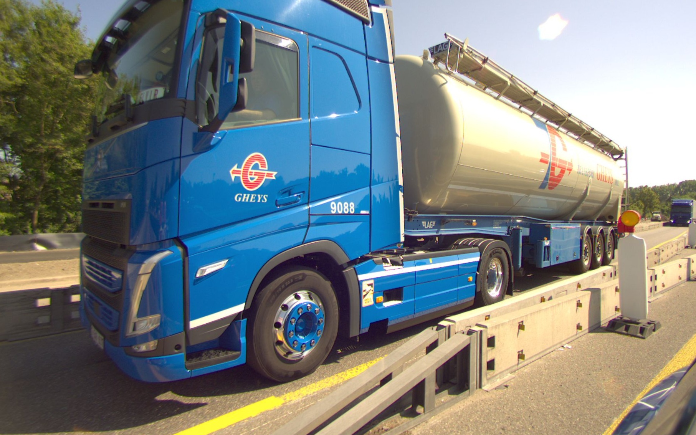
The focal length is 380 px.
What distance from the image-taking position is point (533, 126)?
23.5 ft

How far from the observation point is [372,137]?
3932 millimetres

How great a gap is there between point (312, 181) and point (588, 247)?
9.21 m

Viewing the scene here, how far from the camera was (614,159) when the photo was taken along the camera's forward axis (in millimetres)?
12426

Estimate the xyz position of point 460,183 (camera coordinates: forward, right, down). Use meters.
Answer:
(5.56, 1.64, -0.48)

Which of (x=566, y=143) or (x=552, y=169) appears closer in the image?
(x=552, y=169)

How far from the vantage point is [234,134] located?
2.91 metres

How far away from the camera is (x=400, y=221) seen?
14.1 ft

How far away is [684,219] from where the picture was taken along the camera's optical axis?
185 ft

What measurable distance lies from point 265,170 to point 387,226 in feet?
5.22

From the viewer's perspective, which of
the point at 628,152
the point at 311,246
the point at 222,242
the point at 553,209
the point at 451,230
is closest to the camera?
the point at 222,242

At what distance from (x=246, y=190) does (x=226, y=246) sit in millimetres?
481

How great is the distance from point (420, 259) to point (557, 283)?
5.33 metres

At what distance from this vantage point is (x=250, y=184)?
118 inches

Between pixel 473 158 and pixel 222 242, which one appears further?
pixel 473 158

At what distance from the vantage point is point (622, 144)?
41.4 feet

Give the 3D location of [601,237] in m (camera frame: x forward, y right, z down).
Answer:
(10.49, 6.91, 0.53)

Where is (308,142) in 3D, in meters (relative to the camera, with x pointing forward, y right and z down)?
(3.34, -0.35, -0.63)

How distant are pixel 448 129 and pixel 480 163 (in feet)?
2.75

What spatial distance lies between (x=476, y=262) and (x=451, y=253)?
0.76 meters

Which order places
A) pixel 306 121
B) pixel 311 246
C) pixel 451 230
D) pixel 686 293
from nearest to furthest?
pixel 311 246 < pixel 306 121 < pixel 451 230 < pixel 686 293

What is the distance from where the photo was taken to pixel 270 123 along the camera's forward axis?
9.38 feet
